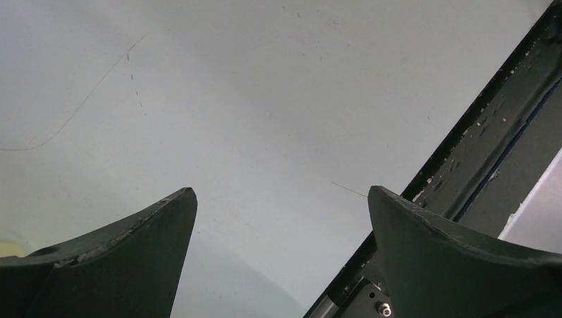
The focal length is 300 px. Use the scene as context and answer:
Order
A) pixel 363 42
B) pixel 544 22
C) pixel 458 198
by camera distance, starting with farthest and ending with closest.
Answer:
pixel 544 22, pixel 458 198, pixel 363 42

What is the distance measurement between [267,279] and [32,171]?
242mm

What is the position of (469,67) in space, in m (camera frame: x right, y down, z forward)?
(0.230, -0.112, 0.361)

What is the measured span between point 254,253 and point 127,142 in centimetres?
16.5

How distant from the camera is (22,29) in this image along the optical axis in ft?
0.881

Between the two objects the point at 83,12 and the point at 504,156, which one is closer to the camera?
the point at 83,12

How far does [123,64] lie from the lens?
285 mm

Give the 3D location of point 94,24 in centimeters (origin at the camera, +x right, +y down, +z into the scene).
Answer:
(-17.4, -12.6, 28.0)

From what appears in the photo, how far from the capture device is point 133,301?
89 millimetres

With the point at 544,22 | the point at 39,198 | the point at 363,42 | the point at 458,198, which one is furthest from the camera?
the point at 544,22

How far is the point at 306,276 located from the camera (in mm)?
322

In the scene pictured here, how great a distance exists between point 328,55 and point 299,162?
12.0 centimetres

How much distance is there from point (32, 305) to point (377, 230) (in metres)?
0.121

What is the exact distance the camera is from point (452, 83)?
0.356 m

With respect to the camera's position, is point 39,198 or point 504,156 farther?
point 504,156

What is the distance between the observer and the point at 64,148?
10.86 inches

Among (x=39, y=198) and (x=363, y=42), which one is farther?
(x=363, y=42)

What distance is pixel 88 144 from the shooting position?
0.918 feet

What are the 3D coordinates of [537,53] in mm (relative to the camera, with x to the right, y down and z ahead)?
(328, -135, 378)

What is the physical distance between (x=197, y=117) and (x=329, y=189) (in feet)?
0.511

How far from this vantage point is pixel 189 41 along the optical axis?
11.67 inches

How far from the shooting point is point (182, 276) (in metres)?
0.297

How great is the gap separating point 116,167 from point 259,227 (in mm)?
150
